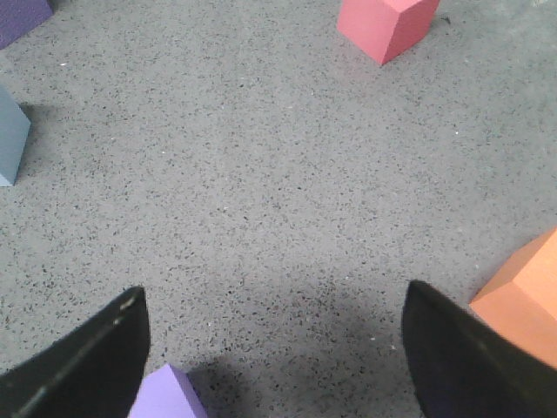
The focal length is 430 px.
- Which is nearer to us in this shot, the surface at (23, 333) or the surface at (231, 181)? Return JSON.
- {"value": "surface at (23, 333)"}
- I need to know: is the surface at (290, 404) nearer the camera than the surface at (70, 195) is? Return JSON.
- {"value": true}
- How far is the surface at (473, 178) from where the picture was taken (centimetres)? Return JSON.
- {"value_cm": 35.1}
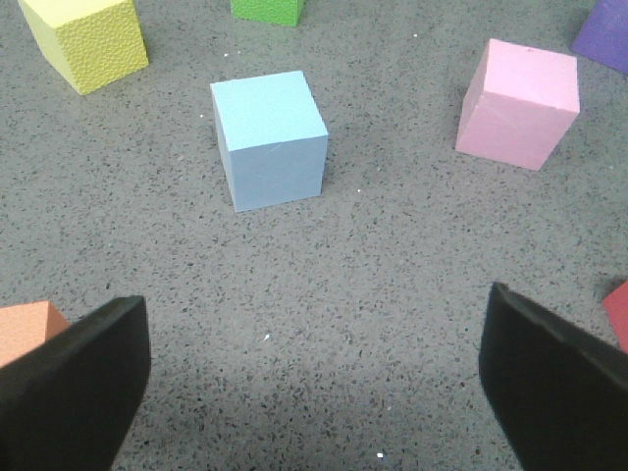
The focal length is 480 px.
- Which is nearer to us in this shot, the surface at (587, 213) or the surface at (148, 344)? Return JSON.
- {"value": "surface at (148, 344)"}
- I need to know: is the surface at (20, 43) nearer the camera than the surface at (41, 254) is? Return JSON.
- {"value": false}
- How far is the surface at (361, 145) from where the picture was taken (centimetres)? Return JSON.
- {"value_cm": 36.4}
